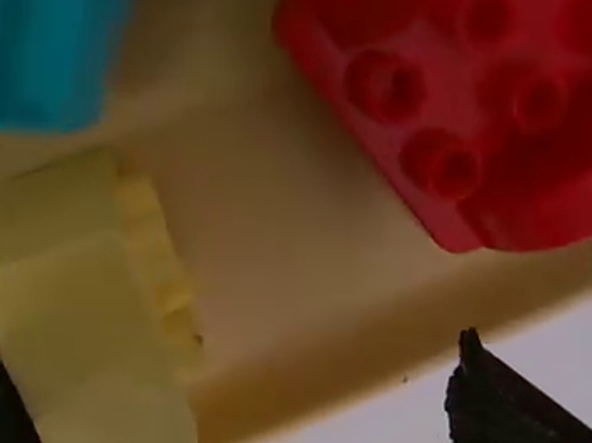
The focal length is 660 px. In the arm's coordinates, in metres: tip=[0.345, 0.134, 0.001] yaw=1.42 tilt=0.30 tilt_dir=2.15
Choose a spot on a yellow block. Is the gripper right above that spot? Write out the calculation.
Yellow block: at (80, 317)
Where the gripper would land: (208, 303)
Offset right in the picture: about -0.022 m
Offset up in the picture: about 0.016 m (measured parallel to the ground, though from here the point appears below the landing spot)
Picture right, in the arm's axes = (cos(yaw), sin(yaw)) = (cos(1.42), sin(1.42)) = (0.150, 0.989)
Picture up, in the arm's axes = (-sin(yaw), cos(yaw)) = (-0.989, 0.150)
Move = offset right * picture right + offset up * picture up = -0.022 * (0.150, 0.989) + 0.016 * (-0.989, 0.150) = (-0.019, -0.019) m
Target = tip + move = (0.345, 0.134) + (-0.019, -0.019) = (0.326, 0.115) m
Distance to move = sqrt((-0.019)^2 + (-0.019)^2) = 0.027 m
Lined up (within 0.02 m)? 0.027 >= 0.02, so no
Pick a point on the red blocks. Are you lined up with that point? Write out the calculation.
Red blocks: at (407, 58)
Where the gripper would land: (208, 303)
Offset right in the picture: about 0.023 m
Offset up in the picture: about 0.046 m
Picture right, in the arm's axes = (cos(yaw), sin(yaw)) = (cos(1.42), sin(1.42)) = (0.150, 0.989)
Picture up, in the arm's axes = (-sin(yaw), cos(yaw)) = (-0.989, 0.150)
Move = offset right * picture right + offset up * picture up = 0.023 * (0.150, 0.989) + 0.046 * (-0.989, 0.150) = (-0.042, 0.030) m
Target = tip + move = (0.345, 0.134) + (-0.042, 0.030) = (0.303, 0.164) m
Distance to move = sqrt((-0.042)^2 + 0.030^2) = 0.052 m
Lined up (within 0.02 m)? 0.052 >= 0.02, so no
